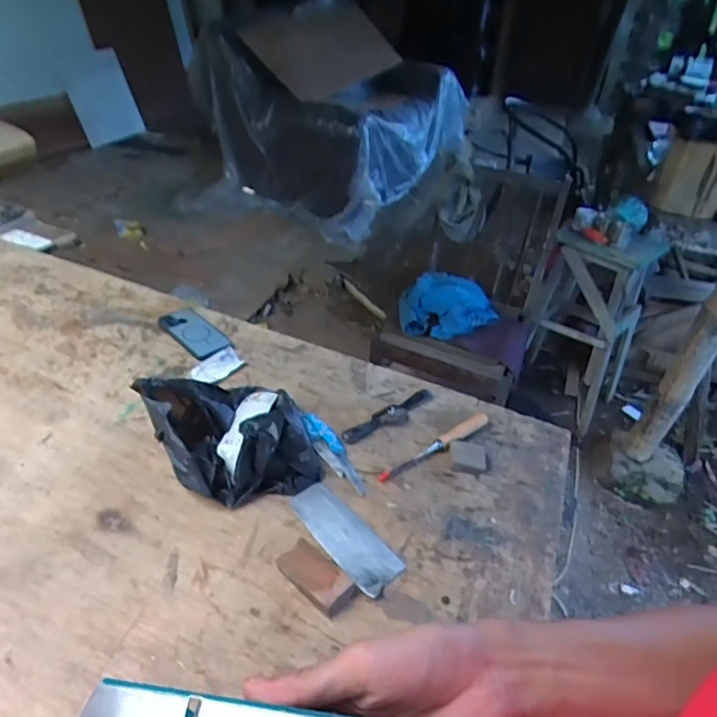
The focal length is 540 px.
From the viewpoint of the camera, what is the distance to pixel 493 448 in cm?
93.3

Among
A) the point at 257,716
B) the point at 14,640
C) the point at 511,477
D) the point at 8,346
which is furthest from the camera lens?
the point at 8,346

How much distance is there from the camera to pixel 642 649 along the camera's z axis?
0.32 meters

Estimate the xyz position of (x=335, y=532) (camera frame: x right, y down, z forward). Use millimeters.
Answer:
(-32, 249, 771)

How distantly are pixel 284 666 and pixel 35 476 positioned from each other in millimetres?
468

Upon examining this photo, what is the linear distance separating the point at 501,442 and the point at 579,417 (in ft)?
4.40

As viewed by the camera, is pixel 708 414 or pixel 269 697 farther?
pixel 708 414

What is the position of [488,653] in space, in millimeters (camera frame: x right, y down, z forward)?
(69, 157, 287)

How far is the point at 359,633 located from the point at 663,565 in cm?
153.5

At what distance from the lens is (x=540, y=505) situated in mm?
852

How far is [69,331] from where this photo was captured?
3.585 ft

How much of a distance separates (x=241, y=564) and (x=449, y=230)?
1591mm

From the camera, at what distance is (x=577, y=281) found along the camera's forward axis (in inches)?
85.39

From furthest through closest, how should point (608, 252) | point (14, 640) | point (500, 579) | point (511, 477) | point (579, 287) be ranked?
point (579, 287) → point (608, 252) → point (511, 477) → point (500, 579) → point (14, 640)

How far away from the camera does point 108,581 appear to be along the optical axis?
68.8 centimetres

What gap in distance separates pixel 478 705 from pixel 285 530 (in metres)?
0.53

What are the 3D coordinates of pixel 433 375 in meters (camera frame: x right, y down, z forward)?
(0.242, 0.056, 1.746)

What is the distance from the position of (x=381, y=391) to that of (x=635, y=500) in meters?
1.38

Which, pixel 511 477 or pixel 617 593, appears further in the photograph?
pixel 617 593

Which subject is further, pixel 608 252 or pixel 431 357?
pixel 608 252

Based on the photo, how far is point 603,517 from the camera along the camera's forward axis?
187.2 cm

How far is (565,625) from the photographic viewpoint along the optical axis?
12.89 inches

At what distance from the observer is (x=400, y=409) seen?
96.9cm
